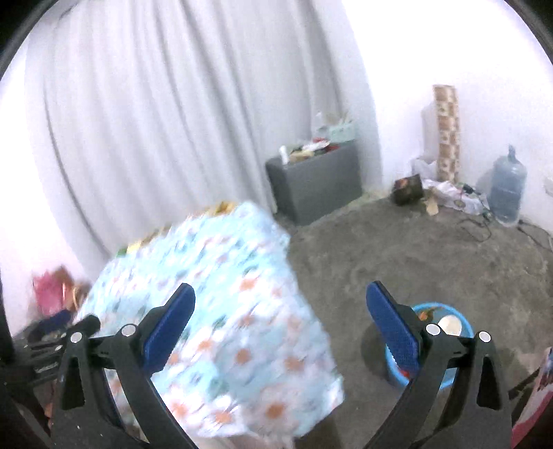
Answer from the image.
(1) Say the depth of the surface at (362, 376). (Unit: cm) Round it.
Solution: 57 cm
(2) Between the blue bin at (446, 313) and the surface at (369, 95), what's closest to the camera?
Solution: the blue bin at (446, 313)
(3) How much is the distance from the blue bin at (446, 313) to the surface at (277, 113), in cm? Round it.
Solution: 148 cm
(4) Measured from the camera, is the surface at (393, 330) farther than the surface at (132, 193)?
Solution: no
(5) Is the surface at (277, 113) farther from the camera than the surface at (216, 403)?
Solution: yes
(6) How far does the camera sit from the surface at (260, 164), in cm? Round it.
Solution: 139 cm
